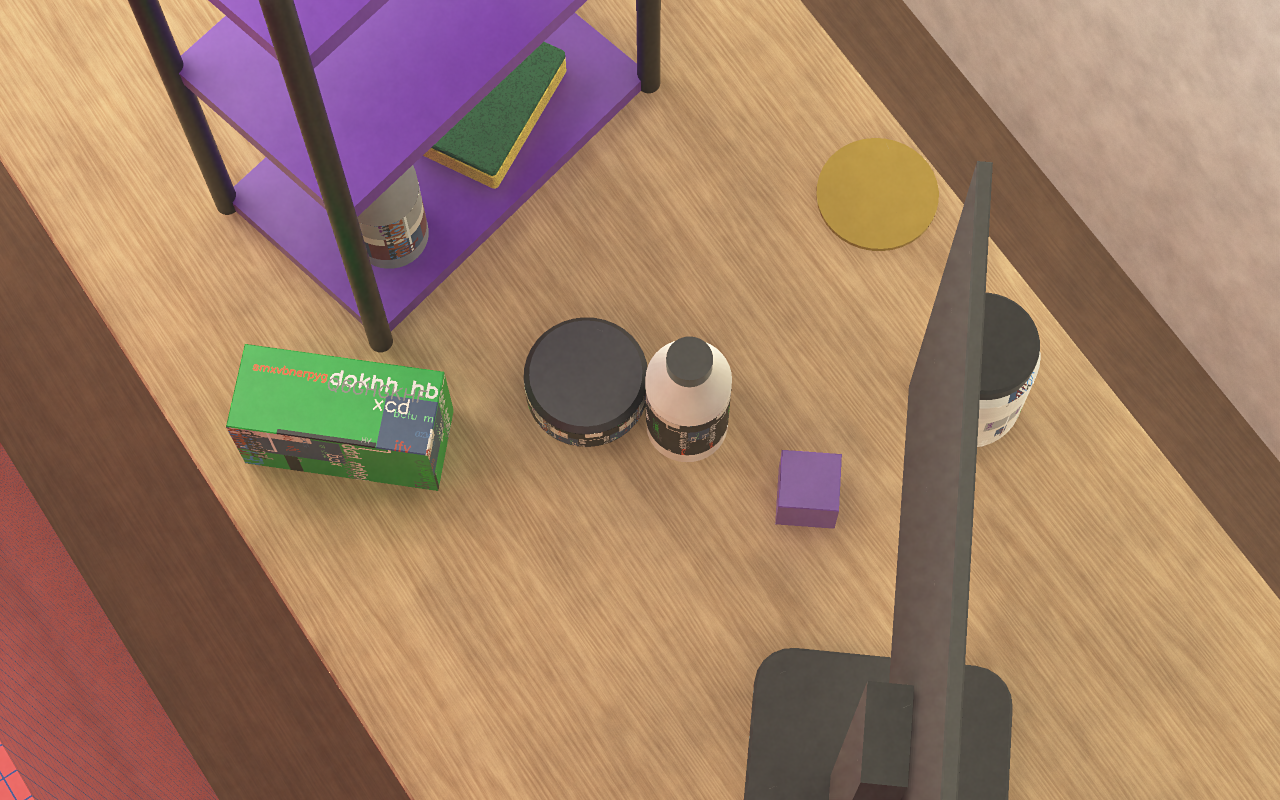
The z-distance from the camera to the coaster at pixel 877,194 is 5.3 ft.
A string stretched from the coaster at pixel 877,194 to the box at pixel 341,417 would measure 1.4 ft.
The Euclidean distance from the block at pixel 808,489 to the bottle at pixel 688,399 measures 0.4 ft.
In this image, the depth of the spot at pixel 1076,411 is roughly 5.1 ft.
